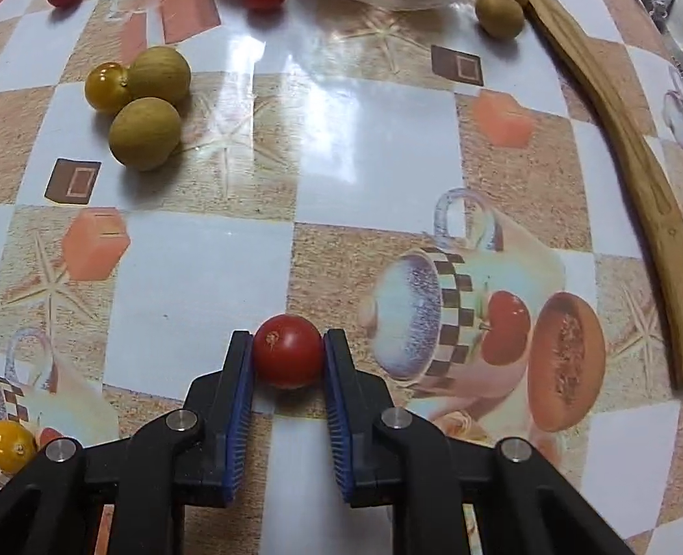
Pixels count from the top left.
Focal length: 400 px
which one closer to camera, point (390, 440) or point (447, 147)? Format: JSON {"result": "point (390, 440)"}
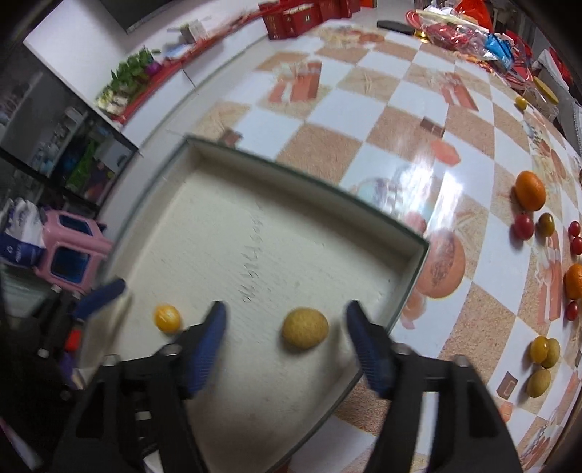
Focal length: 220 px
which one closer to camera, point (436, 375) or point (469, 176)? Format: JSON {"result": "point (436, 375)"}
